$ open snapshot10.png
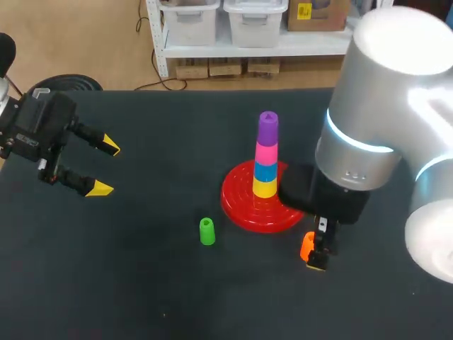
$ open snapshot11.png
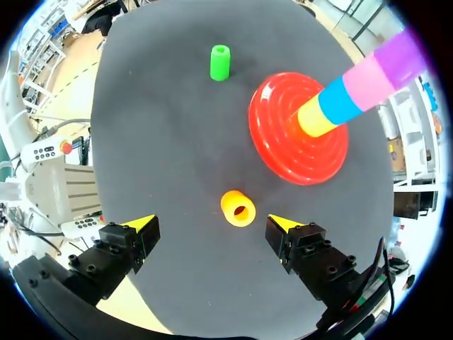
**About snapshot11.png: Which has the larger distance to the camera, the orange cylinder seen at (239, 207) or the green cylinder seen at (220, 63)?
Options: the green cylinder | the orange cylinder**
the green cylinder

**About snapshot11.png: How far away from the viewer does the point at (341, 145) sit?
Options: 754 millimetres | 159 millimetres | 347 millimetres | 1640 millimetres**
159 millimetres

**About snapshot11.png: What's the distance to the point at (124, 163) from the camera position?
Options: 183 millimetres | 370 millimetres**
183 millimetres

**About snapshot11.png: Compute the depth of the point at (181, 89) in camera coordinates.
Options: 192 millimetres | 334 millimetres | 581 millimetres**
192 millimetres

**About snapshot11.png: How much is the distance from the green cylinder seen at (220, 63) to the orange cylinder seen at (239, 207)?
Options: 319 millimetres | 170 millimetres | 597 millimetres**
170 millimetres

